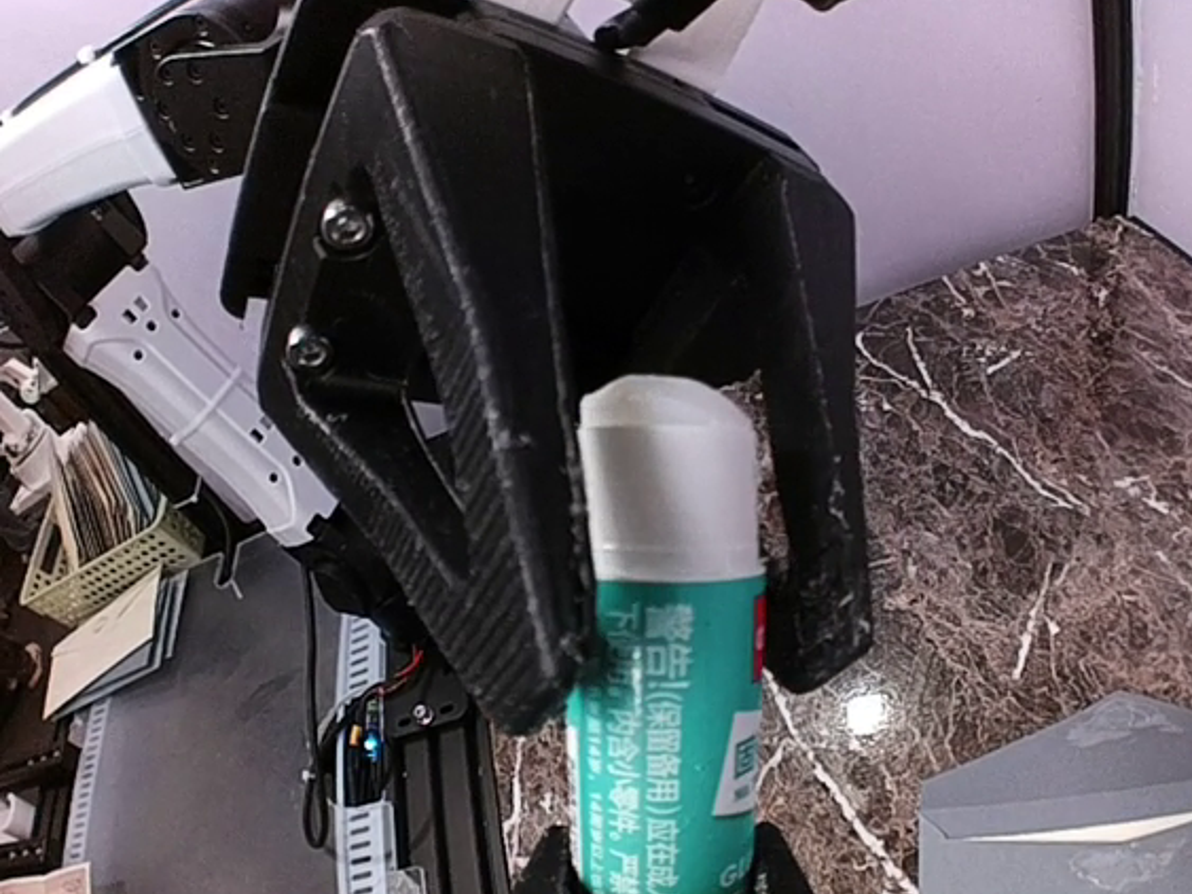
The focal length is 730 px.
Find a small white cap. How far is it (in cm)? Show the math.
Position in the image: (665, 443)
Edge pixels: (666, 378), (673, 582)
Span in pixels = √((673 − 666)² + (582 − 378)²) = 204 px
True span ≈ 2.2 cm
Distance = focal length × true span ÷ span in pixels = 730 × 2.2 ÷ 204 = 7.9 cm
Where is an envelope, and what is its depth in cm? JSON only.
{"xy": [1112, 854], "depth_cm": 29.1}
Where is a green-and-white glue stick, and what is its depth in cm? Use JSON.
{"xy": [665, 717], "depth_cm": 7.3}
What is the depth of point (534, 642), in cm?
6.1
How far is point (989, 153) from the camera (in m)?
0.589
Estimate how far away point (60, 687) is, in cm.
59.8
